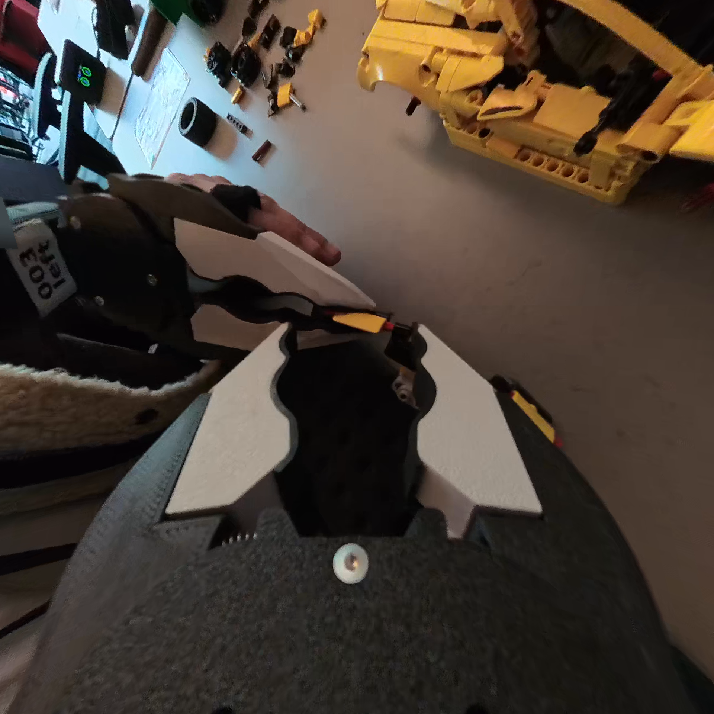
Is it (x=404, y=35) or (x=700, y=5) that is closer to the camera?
(x=700, y=5)

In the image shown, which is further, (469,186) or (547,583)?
(469,186)

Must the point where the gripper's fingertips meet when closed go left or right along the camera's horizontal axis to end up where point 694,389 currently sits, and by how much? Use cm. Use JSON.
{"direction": "right", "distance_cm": 14.0}

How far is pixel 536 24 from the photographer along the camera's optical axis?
4.94 inches

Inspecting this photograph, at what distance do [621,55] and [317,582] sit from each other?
0.211 metres

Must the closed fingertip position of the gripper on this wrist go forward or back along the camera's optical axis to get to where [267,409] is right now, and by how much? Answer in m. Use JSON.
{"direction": "back", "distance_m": 0.067}

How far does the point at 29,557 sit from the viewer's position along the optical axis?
0.553 ft

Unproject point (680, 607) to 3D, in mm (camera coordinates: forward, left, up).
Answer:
(122, -131, -102)

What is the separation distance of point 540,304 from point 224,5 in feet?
1.673

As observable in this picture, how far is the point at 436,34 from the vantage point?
14.7 cm

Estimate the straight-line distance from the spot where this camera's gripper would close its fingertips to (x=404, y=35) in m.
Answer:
0.156

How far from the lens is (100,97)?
598mm

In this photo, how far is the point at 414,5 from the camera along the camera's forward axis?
0.499ft

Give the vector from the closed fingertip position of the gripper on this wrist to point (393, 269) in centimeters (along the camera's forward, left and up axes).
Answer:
(5.5, -2.6, 4.5)

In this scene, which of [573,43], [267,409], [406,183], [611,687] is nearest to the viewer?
[611,687]

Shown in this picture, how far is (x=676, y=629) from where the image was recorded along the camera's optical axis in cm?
12.2

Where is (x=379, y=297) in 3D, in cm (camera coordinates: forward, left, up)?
(21.2, -1.6, 4.2)

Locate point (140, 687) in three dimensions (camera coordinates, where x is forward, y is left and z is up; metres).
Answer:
(0.038, 0.028, -0.042)

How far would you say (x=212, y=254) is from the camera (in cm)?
14.3

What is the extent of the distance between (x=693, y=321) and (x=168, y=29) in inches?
27.75

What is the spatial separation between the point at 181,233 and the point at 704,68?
7.88 inches

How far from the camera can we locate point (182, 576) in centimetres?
4.8

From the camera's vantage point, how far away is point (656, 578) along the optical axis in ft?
0.413

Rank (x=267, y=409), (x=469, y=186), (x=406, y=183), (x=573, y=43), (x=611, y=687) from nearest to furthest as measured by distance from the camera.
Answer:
(x=611, y=687) < (x=267, y=409) < (x=573, y=43) < (x=469, y=186) < (x=406, y=183)

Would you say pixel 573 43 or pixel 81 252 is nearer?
pixel 573 43

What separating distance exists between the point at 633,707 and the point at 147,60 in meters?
0.763

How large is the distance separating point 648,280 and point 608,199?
0.042 m
